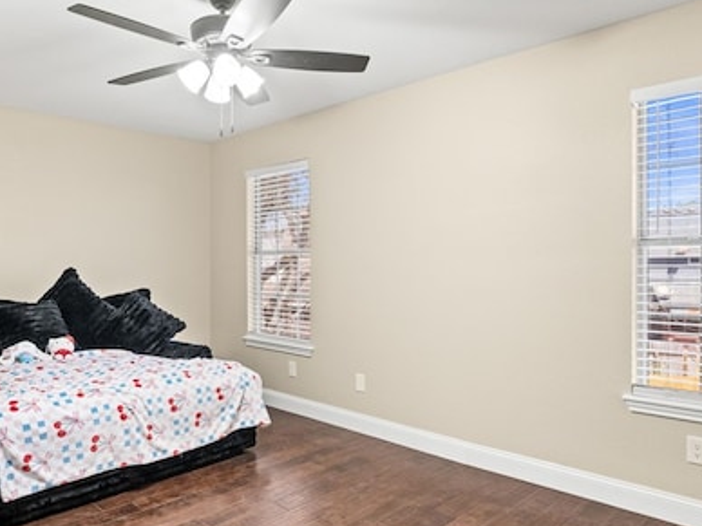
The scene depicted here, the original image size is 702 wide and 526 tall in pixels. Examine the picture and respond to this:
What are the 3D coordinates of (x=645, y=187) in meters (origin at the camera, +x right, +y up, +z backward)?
(1.49, 0.39, -3.01)

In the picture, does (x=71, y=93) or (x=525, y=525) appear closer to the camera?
(x=525, y=525)

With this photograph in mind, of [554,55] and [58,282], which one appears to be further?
[58,282]

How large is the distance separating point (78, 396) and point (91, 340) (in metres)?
1.38

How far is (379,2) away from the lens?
2644 millimetres

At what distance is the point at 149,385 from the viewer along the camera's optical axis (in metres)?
3.12

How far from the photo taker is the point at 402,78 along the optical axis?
3763 mm

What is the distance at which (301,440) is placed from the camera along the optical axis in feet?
12.9

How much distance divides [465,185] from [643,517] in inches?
80.3

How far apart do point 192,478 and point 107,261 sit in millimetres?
2359

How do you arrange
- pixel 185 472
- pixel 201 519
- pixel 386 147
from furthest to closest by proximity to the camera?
pixel 386 147
pixel 185 472
pixel 201 519

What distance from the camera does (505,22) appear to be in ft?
9.68

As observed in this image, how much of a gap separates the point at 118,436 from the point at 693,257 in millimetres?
3081

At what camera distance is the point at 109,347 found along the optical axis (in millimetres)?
4072

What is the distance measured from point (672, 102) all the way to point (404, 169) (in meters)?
1.57

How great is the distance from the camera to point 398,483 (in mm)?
3209

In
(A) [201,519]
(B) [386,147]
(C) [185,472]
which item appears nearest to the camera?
(A) [201,519]

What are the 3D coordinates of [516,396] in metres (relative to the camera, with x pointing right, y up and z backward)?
(0.97, -0.80, -3.39)

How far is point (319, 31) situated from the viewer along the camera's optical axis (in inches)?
114

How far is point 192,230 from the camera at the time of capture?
5.39 metres

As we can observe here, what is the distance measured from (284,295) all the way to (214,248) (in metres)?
1.13

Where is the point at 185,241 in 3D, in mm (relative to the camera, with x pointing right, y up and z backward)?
(-1666, 217, -5331)

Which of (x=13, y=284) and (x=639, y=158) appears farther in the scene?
(x=13, y=284)
